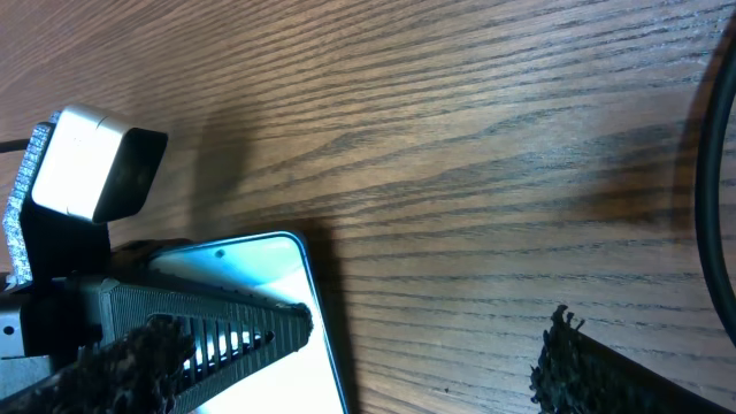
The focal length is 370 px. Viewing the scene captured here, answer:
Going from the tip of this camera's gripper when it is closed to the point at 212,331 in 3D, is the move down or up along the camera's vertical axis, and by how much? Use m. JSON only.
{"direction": "down", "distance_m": 0.018}

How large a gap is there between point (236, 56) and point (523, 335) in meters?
0.189

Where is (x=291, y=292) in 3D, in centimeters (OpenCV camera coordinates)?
(-3.5, 4.2, 18.0)

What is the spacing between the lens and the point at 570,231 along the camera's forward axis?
127mm

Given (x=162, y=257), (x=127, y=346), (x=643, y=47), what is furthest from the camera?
(x=162, y=257)

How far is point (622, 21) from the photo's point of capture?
0.109 meters

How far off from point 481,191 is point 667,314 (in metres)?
0.070

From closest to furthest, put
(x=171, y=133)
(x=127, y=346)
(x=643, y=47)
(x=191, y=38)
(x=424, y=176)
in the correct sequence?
1. (x=127, y=346)
2. (x=643, y=47)
3. (x=424, y=176)
4. (x=191, y=38)
5. (x=171, y=133)

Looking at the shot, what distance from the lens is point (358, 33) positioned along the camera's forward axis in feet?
0.510

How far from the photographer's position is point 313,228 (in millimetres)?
190

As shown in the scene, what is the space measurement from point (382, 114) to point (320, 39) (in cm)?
4.6

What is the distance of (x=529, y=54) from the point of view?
124 mm

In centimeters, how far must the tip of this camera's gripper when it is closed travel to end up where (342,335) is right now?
10.4

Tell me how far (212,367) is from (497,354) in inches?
4.64

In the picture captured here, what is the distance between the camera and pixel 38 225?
0.145 meters

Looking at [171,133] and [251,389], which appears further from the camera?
[171,133]

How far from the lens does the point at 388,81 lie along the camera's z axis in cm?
15.3

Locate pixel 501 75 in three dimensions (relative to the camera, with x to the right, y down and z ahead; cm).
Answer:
(4.8, -4.5, 12.9)

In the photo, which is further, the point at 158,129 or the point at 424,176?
the point at 158,129

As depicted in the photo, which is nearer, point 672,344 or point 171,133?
point 672,344

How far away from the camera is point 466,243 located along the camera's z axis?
148 mm

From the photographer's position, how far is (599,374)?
7.3cm

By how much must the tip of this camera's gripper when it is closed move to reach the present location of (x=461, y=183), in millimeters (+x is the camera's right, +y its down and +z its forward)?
(38, -43, 50)

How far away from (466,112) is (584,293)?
0.077 metres

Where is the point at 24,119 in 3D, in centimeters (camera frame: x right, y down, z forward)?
(-33.7, -8.6, 36.7)

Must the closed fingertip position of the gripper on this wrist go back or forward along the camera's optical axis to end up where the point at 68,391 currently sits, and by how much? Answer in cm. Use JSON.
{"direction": "back", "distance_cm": 3.6}
